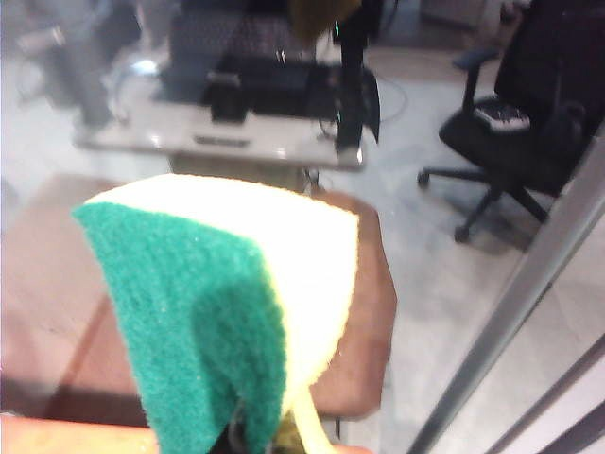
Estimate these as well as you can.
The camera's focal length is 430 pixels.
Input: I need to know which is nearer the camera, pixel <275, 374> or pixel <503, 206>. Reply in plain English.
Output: I'd say pixel <275, 374>.
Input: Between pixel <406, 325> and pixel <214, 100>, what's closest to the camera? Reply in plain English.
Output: Closer: pixel <214, 100>
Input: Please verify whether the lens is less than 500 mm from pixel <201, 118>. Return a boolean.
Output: False
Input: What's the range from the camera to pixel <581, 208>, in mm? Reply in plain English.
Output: Looks like 356 mm.
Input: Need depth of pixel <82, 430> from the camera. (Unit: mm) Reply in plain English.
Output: Close to 593 mm.
